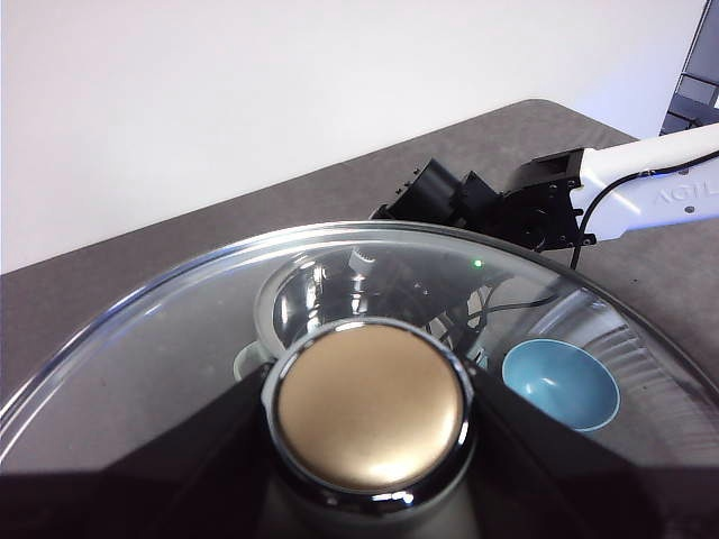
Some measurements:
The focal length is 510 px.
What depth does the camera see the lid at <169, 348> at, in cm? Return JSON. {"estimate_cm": 19.5}
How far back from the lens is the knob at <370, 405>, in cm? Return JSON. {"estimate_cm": 9.6}
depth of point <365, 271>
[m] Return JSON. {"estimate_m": 0.219}
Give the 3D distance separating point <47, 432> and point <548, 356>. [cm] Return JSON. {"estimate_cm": 51.0}
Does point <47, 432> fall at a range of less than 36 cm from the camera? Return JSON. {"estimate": true}
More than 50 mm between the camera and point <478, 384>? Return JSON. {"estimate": true}
